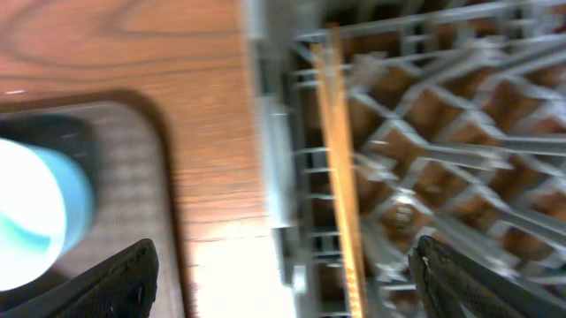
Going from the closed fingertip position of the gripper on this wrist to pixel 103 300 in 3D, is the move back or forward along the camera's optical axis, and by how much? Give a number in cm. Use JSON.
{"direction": "back", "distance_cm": 2.7}

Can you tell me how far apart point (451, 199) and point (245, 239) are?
17.1 cm

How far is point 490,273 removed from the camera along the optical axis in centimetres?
6.7

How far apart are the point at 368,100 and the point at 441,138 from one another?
0.212 feet

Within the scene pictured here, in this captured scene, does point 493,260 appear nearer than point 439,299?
No

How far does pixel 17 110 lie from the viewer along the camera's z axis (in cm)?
27.0

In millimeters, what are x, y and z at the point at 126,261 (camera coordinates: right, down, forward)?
(-42, 28, 78)

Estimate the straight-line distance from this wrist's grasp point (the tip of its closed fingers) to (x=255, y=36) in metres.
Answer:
0.11

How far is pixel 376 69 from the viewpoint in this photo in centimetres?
21.8

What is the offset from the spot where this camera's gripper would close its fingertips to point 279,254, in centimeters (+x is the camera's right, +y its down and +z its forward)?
(0.0, 1.6, 5.4)

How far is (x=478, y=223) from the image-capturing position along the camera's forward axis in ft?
0.74

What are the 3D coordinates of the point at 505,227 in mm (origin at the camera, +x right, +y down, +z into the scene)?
(177, 55, 224)

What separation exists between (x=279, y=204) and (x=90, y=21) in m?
0.25

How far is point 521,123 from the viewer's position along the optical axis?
20.8 centimetres

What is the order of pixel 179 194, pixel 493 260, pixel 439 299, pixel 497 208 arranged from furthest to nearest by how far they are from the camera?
pixel 179 194 > pixel 497 208 > pixel 493 260 > pixel 439 299

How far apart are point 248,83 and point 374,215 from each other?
0.497 feet

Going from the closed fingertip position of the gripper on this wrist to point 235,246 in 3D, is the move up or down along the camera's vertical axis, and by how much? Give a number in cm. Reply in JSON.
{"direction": "down", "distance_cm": 4.4}

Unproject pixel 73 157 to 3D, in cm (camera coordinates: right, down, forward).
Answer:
(-19.1, 0.0, 26.3)

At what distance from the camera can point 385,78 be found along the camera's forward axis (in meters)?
0.23

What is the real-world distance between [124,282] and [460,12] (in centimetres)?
25.1

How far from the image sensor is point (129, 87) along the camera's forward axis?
255mm

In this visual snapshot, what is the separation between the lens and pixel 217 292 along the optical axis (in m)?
0.26

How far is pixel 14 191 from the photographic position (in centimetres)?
26.5

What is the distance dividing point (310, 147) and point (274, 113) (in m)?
0.10

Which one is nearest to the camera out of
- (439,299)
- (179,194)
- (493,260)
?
(439,299)

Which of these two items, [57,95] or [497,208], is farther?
[57,95]

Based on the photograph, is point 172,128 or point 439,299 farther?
point 172,128
